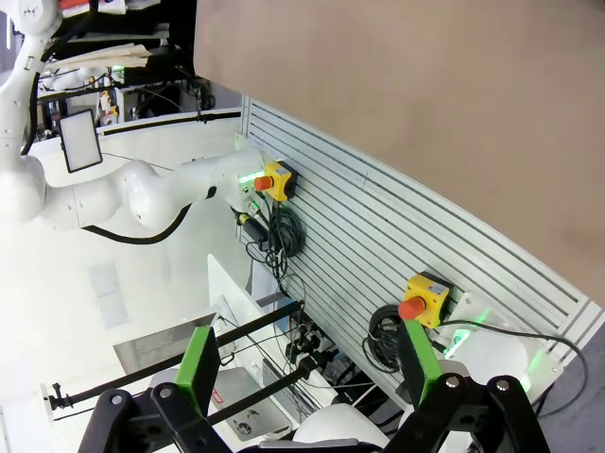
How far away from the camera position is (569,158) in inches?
10.87

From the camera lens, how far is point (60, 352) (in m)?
1.774

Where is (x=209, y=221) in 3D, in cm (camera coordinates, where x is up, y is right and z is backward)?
(6.4, -58.9, -212.3)

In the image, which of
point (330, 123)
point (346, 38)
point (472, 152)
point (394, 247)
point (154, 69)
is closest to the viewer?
point (472, 152)

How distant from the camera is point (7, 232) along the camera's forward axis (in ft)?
4.207

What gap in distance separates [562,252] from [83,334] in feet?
7.931

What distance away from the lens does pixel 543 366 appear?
454 mm

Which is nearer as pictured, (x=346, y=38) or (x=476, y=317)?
(x=346, y=38)

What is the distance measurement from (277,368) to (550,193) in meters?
0.932

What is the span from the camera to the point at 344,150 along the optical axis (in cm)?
73.2

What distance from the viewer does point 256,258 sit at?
1171mm

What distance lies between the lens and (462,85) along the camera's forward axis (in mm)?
352

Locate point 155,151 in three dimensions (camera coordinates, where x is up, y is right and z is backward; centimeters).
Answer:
(31.1, -56.9, -122.4)

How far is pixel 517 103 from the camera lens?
30.6 centimetres

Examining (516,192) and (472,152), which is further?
(472,152)

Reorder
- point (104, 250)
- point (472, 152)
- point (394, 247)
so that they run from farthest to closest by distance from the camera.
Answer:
point (104, 250) → point (394, 247) → point (472, 152)

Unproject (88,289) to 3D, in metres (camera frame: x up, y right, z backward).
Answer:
(-0.354, -1.302, -1.787)

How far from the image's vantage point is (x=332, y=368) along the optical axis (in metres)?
0.987

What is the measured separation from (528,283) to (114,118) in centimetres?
324.0

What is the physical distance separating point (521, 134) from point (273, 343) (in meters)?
0.906

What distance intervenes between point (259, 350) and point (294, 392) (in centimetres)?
18.0

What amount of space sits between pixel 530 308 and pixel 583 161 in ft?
0.999

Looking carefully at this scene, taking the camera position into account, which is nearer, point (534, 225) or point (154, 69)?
point (534, 225)
